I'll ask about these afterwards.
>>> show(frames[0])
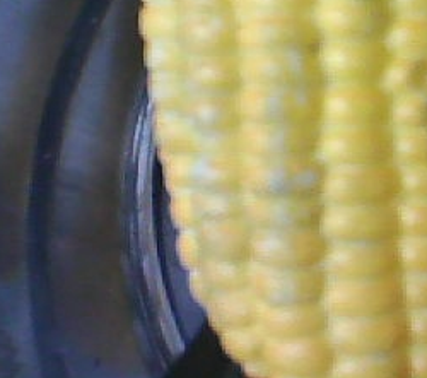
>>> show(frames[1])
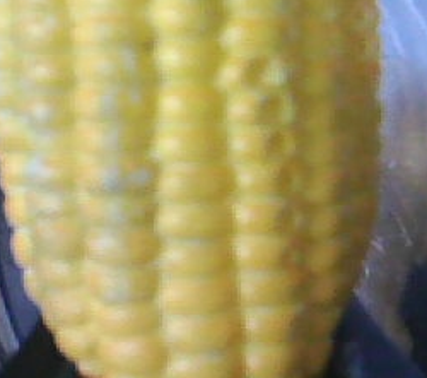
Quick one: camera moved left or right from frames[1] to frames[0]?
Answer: left
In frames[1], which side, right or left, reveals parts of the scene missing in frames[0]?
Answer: right
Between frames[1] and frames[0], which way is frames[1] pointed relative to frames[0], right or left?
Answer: right
